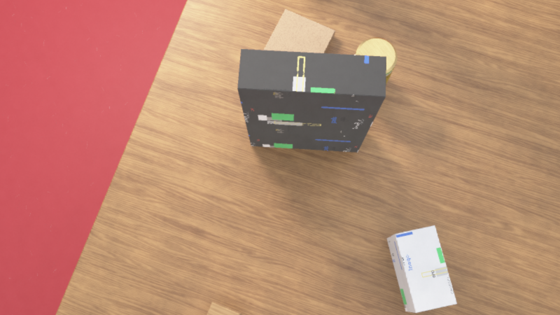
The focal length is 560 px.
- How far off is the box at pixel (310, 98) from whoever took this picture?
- 73.0 cm
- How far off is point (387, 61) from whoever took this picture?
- 89.4 cm
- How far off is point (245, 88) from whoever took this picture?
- 71.1 cm
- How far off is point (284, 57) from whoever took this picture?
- 72.0 cm
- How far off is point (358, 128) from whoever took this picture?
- 84.5 cm
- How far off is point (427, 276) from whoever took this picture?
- 86.2 cm
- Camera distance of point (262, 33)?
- 104.1 cm
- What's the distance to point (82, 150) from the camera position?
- 161.5 cm
